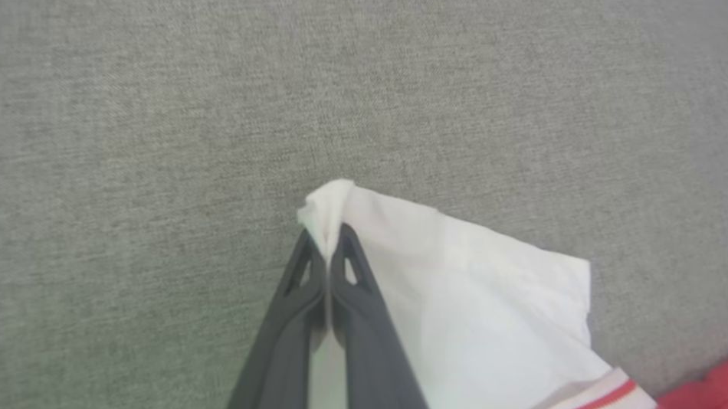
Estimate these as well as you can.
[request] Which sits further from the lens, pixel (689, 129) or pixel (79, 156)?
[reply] Pixel (689, 129)
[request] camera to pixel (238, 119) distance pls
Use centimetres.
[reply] 13.3 centimetres
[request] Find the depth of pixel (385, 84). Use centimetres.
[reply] 15.1 centimetres
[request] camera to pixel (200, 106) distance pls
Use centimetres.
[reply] 13.1 centimetres
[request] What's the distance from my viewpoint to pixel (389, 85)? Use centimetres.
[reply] 15.1 centimetres
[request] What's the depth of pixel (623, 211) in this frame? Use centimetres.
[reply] 17.0 centimetres
